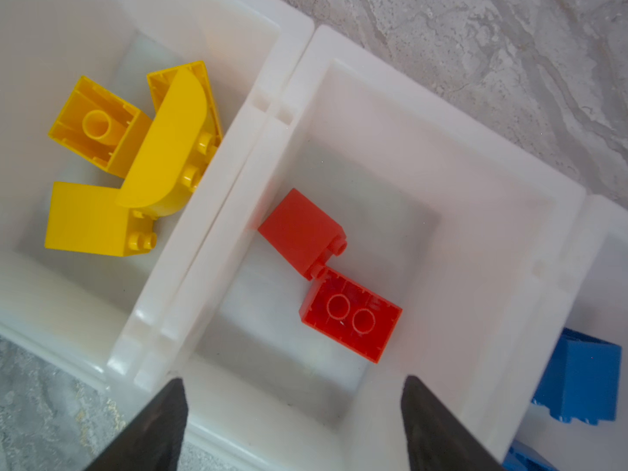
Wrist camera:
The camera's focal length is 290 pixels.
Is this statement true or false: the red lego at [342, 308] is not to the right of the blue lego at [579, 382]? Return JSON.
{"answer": "true"}
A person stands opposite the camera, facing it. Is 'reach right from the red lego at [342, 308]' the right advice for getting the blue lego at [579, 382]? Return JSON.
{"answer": "no"}
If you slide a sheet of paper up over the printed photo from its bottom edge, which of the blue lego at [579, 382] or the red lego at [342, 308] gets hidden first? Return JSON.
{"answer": "the blue lego"}
